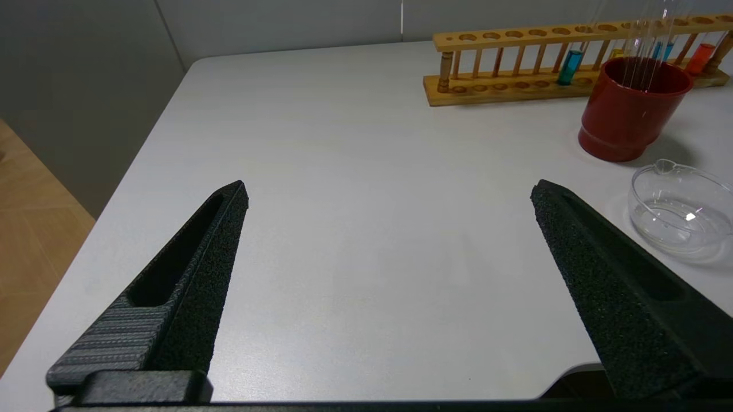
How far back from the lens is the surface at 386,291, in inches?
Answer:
10.6 inches
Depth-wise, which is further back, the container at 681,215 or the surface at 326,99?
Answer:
the surface at 326,99
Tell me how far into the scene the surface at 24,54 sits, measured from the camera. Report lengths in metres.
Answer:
0.571 metres
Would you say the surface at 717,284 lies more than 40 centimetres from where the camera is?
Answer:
no
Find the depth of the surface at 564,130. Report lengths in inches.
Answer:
15.5 inches
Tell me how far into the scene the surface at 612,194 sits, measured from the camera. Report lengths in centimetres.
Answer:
32.7 centimetres
